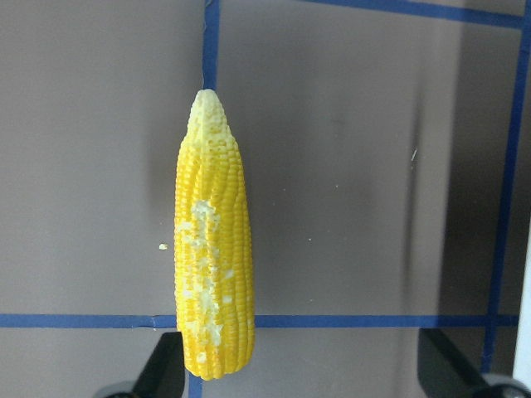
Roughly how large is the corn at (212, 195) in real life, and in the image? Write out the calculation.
Actual size ~ 18.3 cm
Edges: (211, 89), (215, 377)
Size in pixels = sqrt((215 - 211)**2 + (377 - 89)**2) = 288 px
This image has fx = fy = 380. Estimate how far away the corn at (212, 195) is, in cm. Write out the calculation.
Distance = focal length * actual size / size in pixels = 380 * 18.3 / 288 = 24.1 cm
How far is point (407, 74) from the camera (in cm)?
28.7
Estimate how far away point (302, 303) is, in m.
0.297
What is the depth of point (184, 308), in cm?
24.2
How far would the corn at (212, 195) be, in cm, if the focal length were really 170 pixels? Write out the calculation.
Distance = focal length * actual size / size in pixels = 170 * 18.3 / 288 = 10.8 cm
